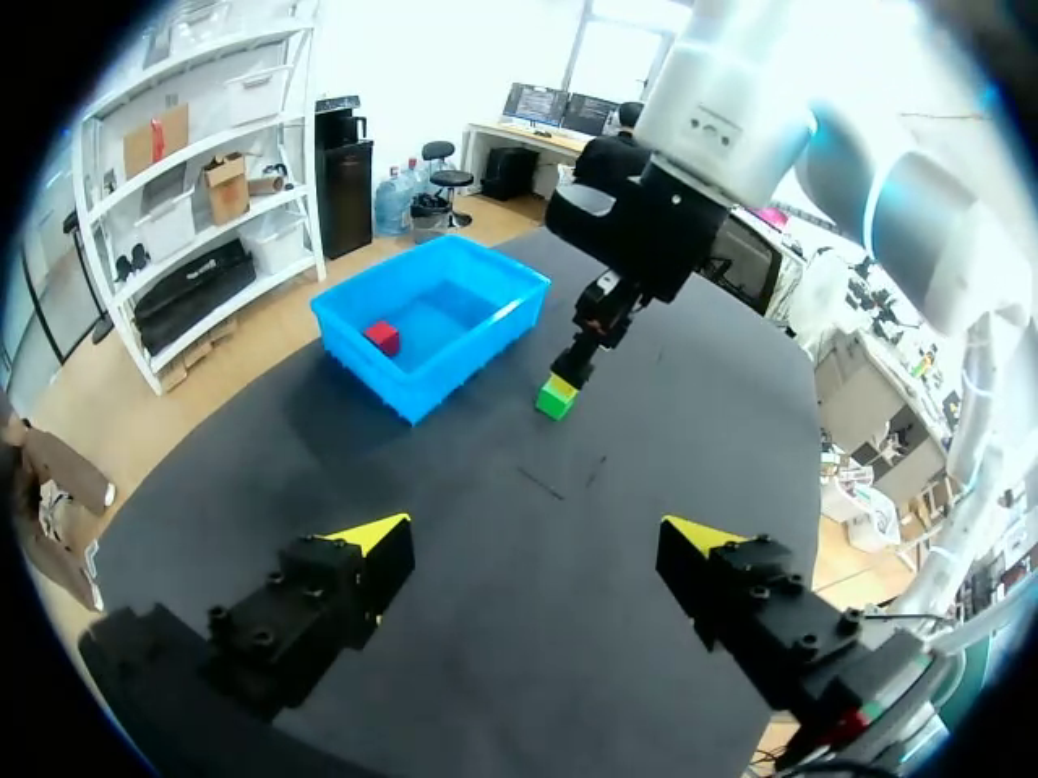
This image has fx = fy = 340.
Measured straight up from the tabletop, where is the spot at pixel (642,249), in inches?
roughly 8.0 in
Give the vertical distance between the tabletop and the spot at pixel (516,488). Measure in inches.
roughly 0.0 in
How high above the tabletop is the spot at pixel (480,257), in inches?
roughly 2.5 in
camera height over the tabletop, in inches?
roughly 10.8 in
